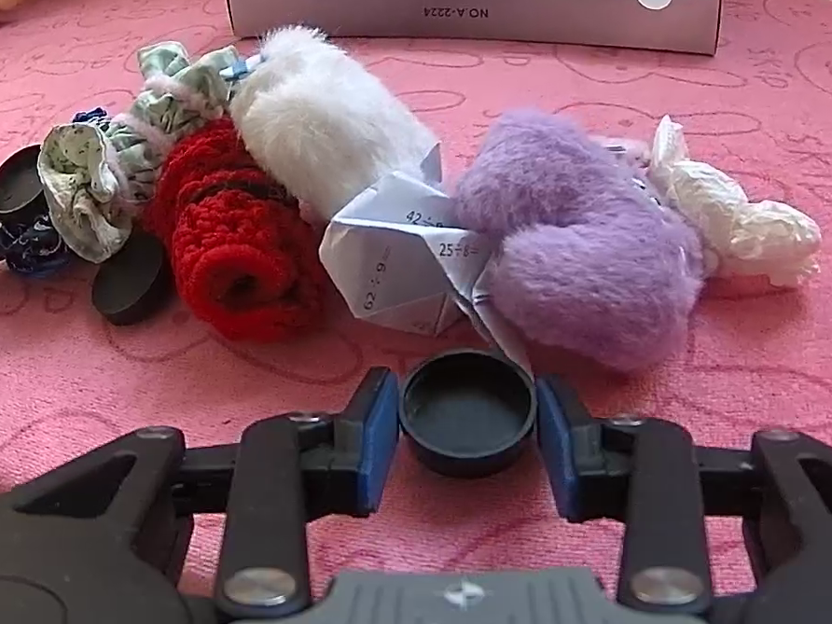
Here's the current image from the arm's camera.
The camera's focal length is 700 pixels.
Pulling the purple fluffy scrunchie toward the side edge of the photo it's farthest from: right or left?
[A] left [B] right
A
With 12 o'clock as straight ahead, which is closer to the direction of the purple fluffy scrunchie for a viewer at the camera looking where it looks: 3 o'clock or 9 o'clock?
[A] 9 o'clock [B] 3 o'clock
B
